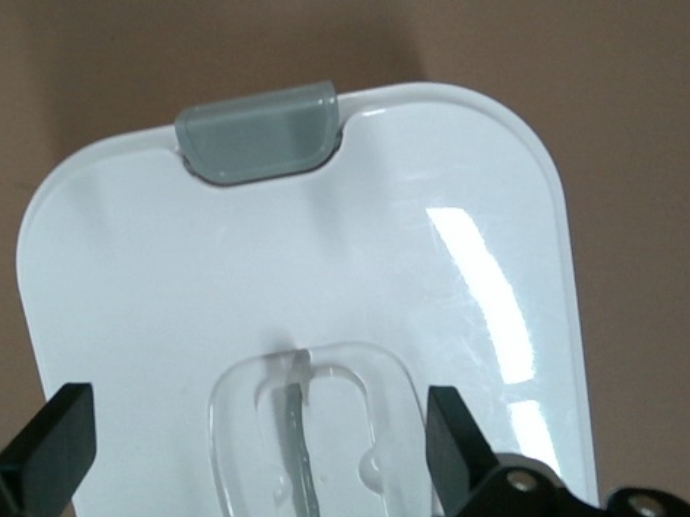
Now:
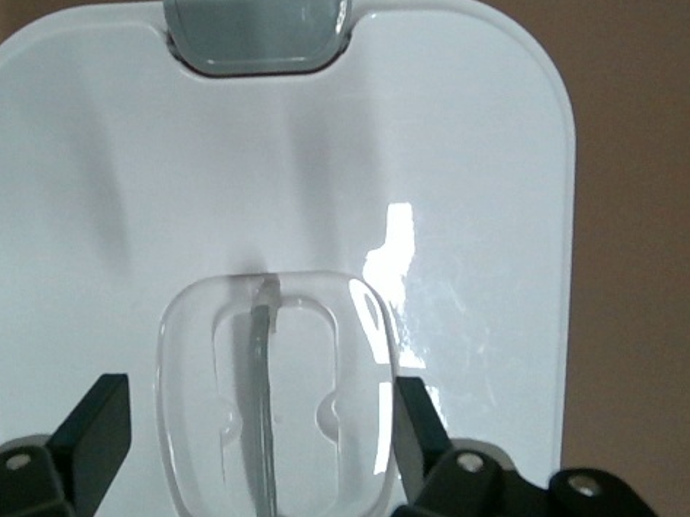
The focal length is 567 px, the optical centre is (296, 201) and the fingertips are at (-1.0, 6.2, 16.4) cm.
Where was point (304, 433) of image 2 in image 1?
[349, 489]
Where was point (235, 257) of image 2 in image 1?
[266, 339]
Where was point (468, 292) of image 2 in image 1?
[482, 347]
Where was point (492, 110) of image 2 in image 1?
[479, 182]
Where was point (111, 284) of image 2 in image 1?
[162, 373]
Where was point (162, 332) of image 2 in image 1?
[211, 411]
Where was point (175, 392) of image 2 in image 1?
[229, 463]
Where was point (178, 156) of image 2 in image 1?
[205, 257]
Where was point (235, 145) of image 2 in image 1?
[253, 241]
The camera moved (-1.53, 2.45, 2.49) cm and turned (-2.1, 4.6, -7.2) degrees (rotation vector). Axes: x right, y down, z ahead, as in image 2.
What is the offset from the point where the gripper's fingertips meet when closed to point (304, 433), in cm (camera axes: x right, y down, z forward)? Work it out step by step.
In image 1: (349, 489)
Lens distortion: small
With the camera's turn undone = (349, 489) rotated by (2.1, -4.6, 7.2) degrees = (268, 464)
Disparity in x = 268 - 304 = -36 px
Pixels from centre = 268 - 296 = -28 px
Depth = (focal length × move right - pixels from centre × move ahead) / disparity = (567 × (-1.53) - (-28) × 2.49) / (-36) = (-867.51 - (-69.72)) / (-36) = -797.79 / (-36) = 22.2 cm
Right of the camera = (x - centre x) × depth / focal length = (304 - 296) × 22.2 / 567 = 0.3 cm
Down from the camera = (y - centre y) × depth / focal length = (433 - 201) × 22.2 / 567 = 9.1 cm
Offset = (right, down, depth) - fingertips = (0.3, 9.1, 22.2) - (-1.0, 6.2, 16.4) = (1.3, 2.9, 5.8) cm
Between the fingers? no
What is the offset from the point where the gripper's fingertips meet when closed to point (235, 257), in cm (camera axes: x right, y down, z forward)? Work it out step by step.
In image 1: (266, 339)
Lens distortion: small
With the camera's turn undone = (266, 339) rotated by (2.1, -4.6, 7.2) degrees = (205, 311)
Disparity in y = 311 - 257 = 54 px
Pixels from centre = 311 - 201 = 110 px
Depth = (focal length × move down - pixels from centre × move ahead) / disparity = (567 × 2.45 - 110 × 2.49) / 54 = (1389.15 - 273.9) / 54 = 1115.25 / 54 = 20.7 cm
Right of the camera = (x - centre x) × depth / focal length = (235 - 296) × 20.7 / 567 = -2.2 cm
Down from the camera = (y - centre y) × depth / focal length = (257 - 201) × 20.7 / 567 = 2.0 cm
Offset = (right, down, depth) - fingertips = (-2.2, 2.0, 20.7) - (-1.0, 6.2, 16.4) = (-1.2, -4.2, 4.3) cm
Between the fingers? no
